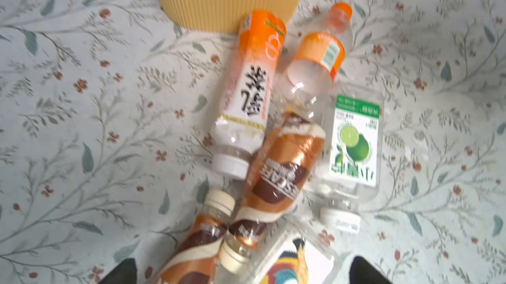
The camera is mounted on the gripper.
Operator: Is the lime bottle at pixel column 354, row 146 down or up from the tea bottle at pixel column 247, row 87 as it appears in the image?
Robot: down
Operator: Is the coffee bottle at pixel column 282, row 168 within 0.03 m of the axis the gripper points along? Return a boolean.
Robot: false
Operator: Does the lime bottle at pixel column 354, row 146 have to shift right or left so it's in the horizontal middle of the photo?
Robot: left
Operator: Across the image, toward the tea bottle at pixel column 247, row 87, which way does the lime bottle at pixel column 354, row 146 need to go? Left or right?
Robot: left
